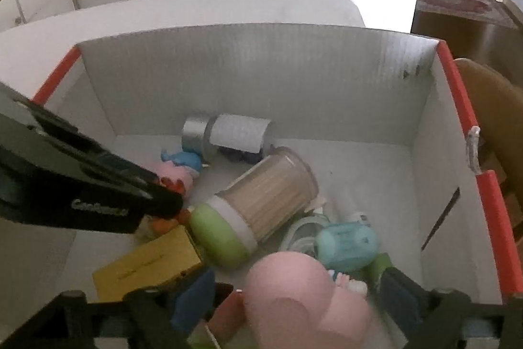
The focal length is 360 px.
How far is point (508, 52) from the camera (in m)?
1.755
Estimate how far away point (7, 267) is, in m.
0.159
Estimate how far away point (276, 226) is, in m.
0.221
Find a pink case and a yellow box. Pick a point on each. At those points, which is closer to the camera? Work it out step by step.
Pink case: pixel (305, 320), depth: about 15.9 cm
Yellow box: pixel (169, 257), depth: about 19.7 cm
Comparison: 15.9 < 19.7
Closer to the camera: pink case
